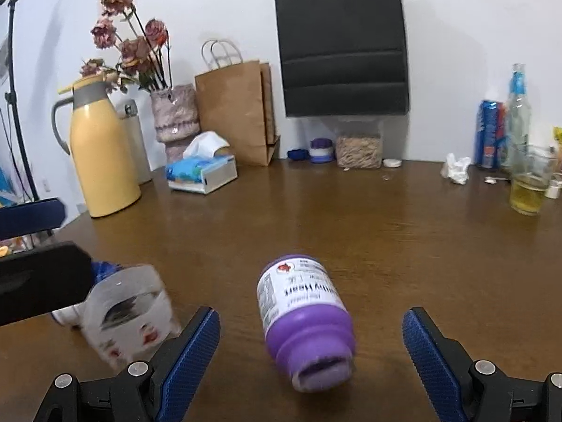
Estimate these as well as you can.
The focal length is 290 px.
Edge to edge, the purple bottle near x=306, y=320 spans 5.8 centimetres.
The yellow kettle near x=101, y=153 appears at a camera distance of 46.3 centimetres.
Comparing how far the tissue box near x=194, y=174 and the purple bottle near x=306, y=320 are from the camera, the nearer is the purple bottle.
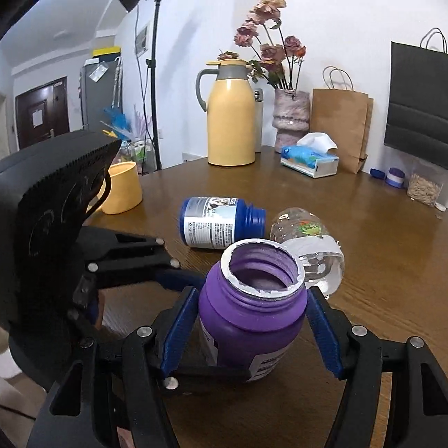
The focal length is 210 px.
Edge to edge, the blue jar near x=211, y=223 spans 5.9 centimetres.
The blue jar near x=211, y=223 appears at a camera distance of 22.9 centimetres.
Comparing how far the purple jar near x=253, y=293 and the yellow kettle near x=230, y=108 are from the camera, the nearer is the purple jar.
